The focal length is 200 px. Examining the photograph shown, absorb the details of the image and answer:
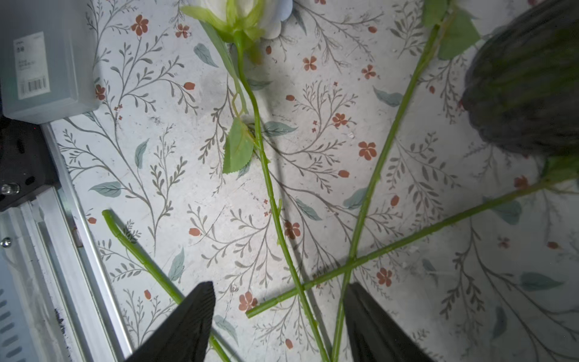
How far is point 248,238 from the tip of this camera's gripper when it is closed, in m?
0.097

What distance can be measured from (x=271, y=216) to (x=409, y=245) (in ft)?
0.408

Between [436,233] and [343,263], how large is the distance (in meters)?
0.084

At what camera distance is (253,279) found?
0.185 meters

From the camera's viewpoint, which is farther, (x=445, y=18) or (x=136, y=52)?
(x=136, y=52)

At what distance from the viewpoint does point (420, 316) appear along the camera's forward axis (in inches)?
6.83

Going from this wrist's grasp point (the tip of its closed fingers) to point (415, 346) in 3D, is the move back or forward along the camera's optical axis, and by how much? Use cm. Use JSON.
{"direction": "back", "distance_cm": 4.6}

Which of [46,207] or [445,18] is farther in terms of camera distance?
[46,207]

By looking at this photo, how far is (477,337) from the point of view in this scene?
17.0cm

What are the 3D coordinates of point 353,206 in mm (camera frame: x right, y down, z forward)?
(65, 25, 182)

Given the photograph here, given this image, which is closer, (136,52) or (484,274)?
(484,274)

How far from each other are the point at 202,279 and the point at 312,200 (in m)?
0.122

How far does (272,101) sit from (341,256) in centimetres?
14.7

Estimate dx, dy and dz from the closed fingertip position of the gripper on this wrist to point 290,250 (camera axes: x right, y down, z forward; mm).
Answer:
(8, 11, 88)

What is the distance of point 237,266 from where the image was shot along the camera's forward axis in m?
0.186

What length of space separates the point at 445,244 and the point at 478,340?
0.250 ft

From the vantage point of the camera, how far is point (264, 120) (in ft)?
0.628

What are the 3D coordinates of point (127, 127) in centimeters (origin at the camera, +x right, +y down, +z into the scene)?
(-15.2, -4.5, 20.1)

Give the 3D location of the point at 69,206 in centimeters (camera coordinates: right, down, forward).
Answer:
(-20.9, 2.7, 20.1)

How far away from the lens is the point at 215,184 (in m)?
0.192

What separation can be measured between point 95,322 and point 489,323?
0.352m

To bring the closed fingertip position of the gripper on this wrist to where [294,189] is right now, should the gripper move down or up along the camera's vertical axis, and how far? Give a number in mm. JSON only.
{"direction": "up", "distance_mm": 40}

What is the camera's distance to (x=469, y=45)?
7.04 inches

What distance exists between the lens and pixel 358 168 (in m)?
0.183

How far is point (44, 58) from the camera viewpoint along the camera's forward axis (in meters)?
0.180
